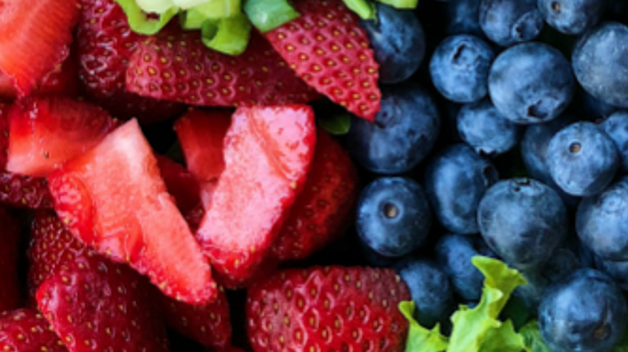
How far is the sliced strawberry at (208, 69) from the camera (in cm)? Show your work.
Endpoints: (126, 72), (315, 90)
True size: about 3.8 cm
Size in pixels = sqrt((315 - 126)^2 + (90 - 72)^2) = 190 px
Focal length: about 2710 px
Depth = focal length * true size / size in pixels = 2710 * 3.8 / 190 = 54.2 cm
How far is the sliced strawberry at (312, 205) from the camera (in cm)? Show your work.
Endpoints: (327, 131), (276, 263)
True size: about 2.8 cm
Size in pixels = sqrt((327 - 276)^2 + (263 - 131)^2) = 142 px
Depth = focal length * true size / size in pixels = 2710 * 2.8 / 142 = 53.4 cm
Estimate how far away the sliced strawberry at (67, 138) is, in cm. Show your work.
Endpoints: (9, 124), (117, 124)
True size: about 2.2 cm
Size in pixels = 117 - 9 = 108 px
Depth = focal length * true size / size in pixels = 2710 * 2.2 / 108 = 55.2 cm
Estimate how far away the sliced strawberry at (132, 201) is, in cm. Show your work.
Endpoints: (116, 126), (205, 304)
True size: about 4.0 cm
Size in pixels = sqrt((205 - 116)^2 + (304 - 126)^2) = 199 px
Depth = focal length * true size / size in pixels = 2710 * 4.0 / 199 = 54.5 cm
